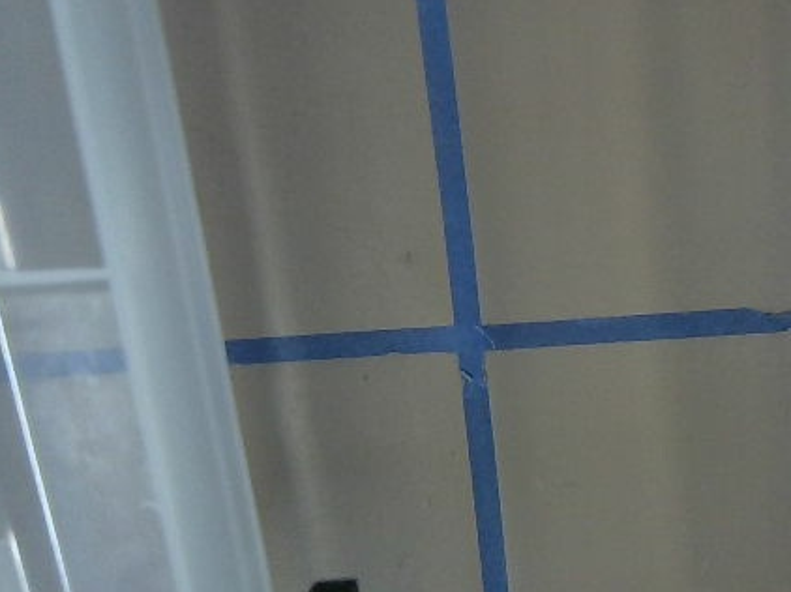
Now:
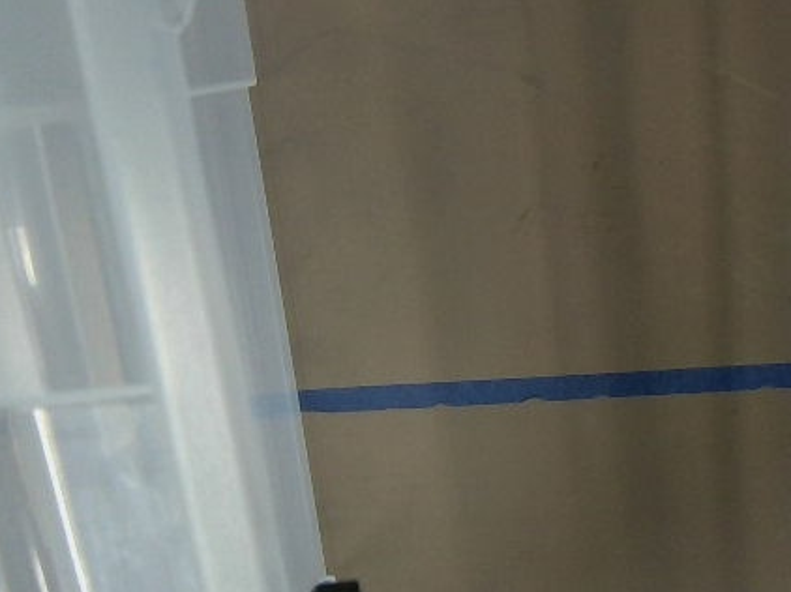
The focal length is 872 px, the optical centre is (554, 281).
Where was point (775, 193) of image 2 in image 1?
[379, 155]
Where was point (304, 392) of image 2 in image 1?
out of view
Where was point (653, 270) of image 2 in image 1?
[268, 235]
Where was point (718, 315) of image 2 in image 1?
[338, 280]
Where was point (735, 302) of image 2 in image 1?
[353, 266]
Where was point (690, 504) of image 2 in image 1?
[333, 472]
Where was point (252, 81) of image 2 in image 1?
out of view
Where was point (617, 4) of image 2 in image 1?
out of view
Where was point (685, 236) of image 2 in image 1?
[295, 200]
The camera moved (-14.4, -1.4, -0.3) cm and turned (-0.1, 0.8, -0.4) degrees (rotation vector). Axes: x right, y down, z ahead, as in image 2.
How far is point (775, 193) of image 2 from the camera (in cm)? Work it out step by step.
In image 1: (379, 155)
Lens distortion: small
With the camera's turn undone = (379, 155) rotated by (0.1, -0.8, 0.4) degrees = (367, 152)
Disparity in x = 367 - 775 = -408 px
Pixels from centre = 367 - 554 = -187 px
Depth = (focal length · move right - pixels from centre · move ahead) / disparity = (872 · (-14.4) - (-187) · (-0.3)) / (-408) = (-12556.8 - 56.1) / (-408) = -12612.9 / (-408) = 30.9 cm
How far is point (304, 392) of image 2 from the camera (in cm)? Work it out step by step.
In image 1: out of view, so can't triangulate
Estimated depth ≈ 33.3 cm
